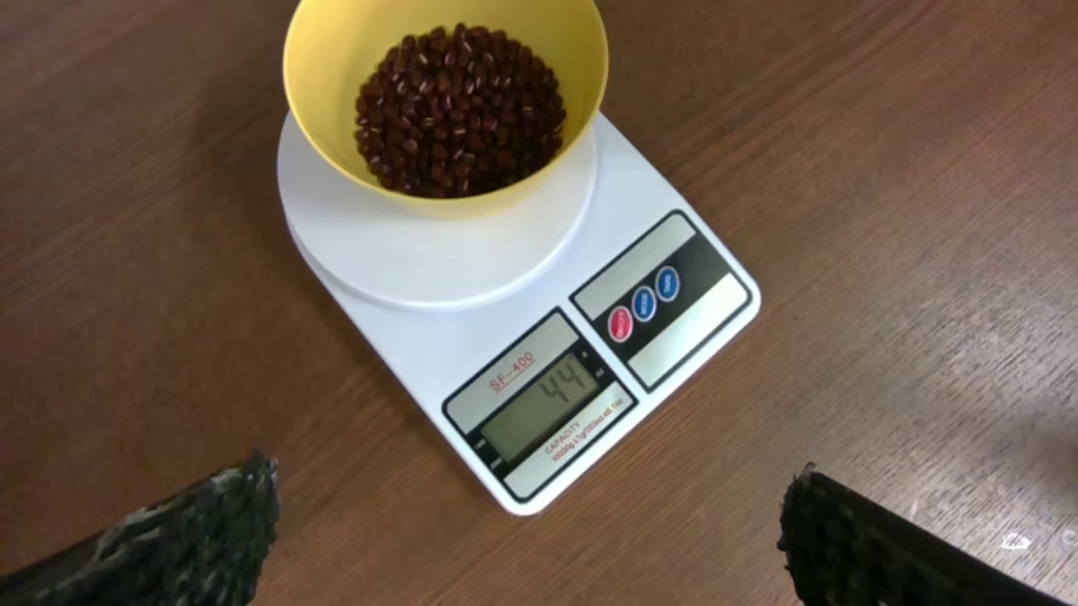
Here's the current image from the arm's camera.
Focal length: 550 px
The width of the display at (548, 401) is 0.02 m.
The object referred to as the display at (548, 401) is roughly 0.05 m long.
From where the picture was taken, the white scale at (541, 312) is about 0.24 m away.
